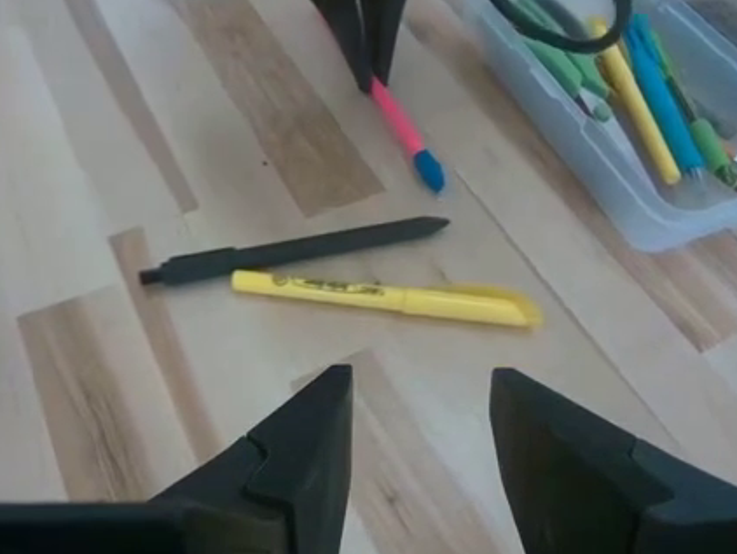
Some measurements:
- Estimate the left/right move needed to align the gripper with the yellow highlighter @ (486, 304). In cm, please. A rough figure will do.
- Right: 4 centimetres
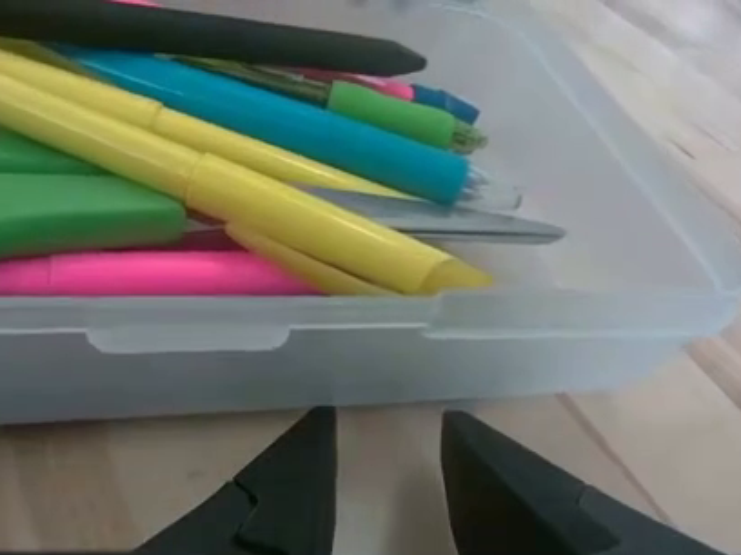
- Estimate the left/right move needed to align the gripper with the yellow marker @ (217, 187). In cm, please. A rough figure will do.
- Left: 3 centimetres
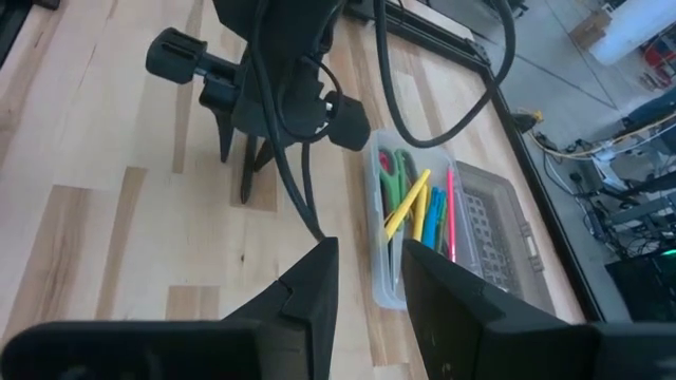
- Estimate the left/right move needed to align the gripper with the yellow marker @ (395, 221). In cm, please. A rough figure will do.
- Right: 5 centimetres
